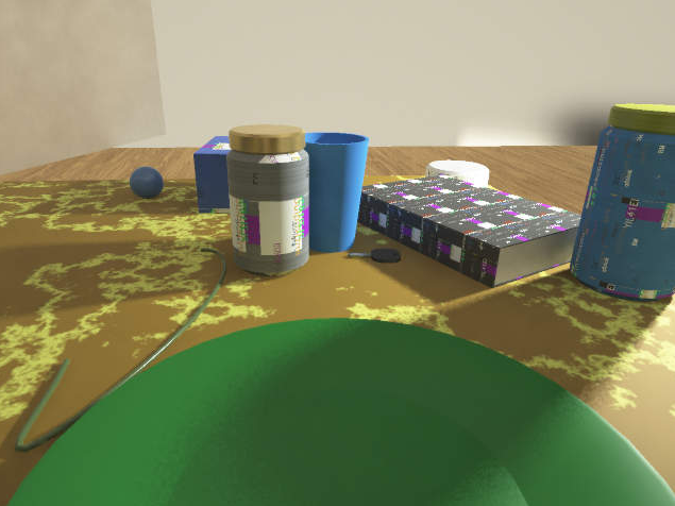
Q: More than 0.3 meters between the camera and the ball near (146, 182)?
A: yep
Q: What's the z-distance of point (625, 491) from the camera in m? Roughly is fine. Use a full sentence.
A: The image puts point (625, 491) at a depth of 0.19 meters.
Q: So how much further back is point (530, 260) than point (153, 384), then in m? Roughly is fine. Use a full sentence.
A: The front-to-back separation from point (153, 384) back to point (530, 260) is 0.16 meters.
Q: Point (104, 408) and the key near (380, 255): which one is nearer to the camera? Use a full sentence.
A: Between point (104, 408) and the key near (380, 255), the one that comes first in depth is point (104, 408).
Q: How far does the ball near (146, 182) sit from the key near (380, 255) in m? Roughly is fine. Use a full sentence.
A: The straight-line distance between the key near (380, 255) and the ball near (146, 182) is 0.32 meters.
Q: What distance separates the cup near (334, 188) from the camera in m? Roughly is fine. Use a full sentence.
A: Measured from the camera, the cup near (334, 188) is 0.41 meters away.
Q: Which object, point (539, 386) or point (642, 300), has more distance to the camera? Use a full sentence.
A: When point (539, 386) and point (642, 300) are compared by camera distance, the farther is point (642, 300).
